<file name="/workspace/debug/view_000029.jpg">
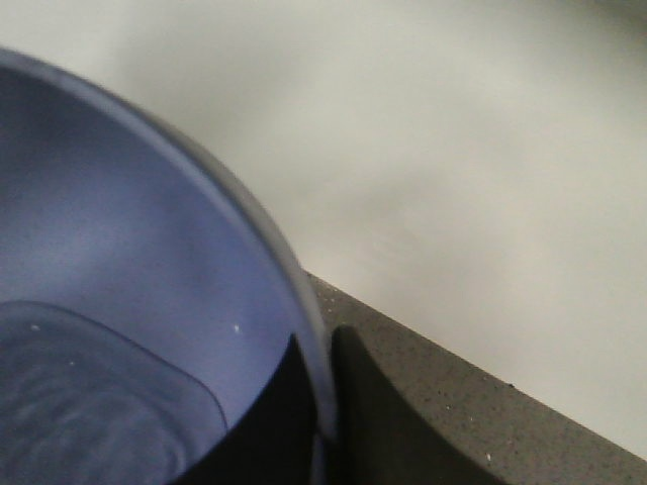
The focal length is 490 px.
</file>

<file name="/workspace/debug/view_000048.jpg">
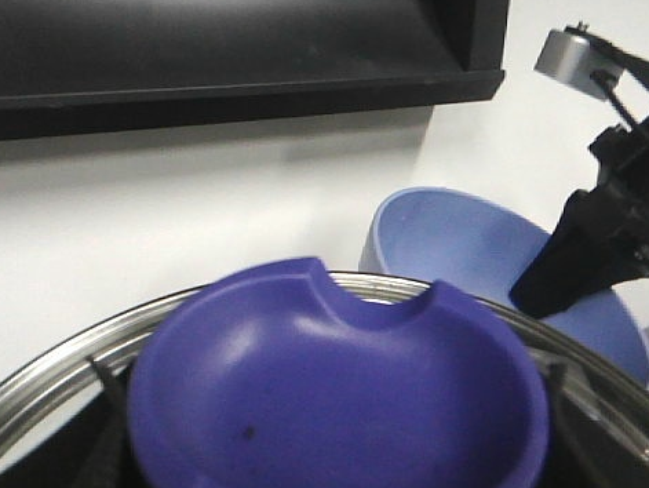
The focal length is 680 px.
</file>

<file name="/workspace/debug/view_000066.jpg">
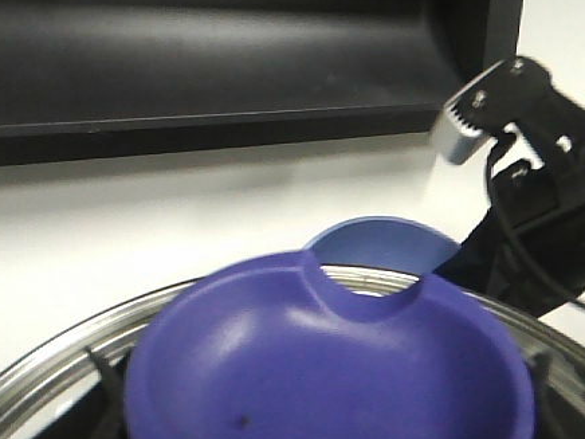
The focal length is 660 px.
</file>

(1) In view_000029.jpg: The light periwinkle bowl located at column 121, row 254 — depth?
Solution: 5.8 in
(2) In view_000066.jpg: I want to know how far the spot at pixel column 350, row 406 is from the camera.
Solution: 3.6 in
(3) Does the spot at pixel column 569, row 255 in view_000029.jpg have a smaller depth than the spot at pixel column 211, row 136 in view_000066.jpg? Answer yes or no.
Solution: Yes
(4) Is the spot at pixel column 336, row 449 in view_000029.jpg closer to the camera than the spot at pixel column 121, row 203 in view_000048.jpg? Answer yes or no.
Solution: Yes
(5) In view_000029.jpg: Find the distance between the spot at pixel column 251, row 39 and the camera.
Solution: 10.9 in
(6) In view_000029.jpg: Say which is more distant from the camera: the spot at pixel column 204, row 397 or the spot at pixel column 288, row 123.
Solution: The spot at pixel column 288, row 123
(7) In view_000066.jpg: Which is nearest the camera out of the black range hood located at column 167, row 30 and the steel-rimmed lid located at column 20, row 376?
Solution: The steel-rimmed lid
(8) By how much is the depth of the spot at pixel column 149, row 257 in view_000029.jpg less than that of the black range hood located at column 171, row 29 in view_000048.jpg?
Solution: 9.5 in
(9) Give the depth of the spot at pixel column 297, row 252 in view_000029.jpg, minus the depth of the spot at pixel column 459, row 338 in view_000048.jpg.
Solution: 11.3 in
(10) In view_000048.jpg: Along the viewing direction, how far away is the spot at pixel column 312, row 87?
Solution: 16.4 in
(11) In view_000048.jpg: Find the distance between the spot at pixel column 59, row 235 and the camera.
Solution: 16.8 in
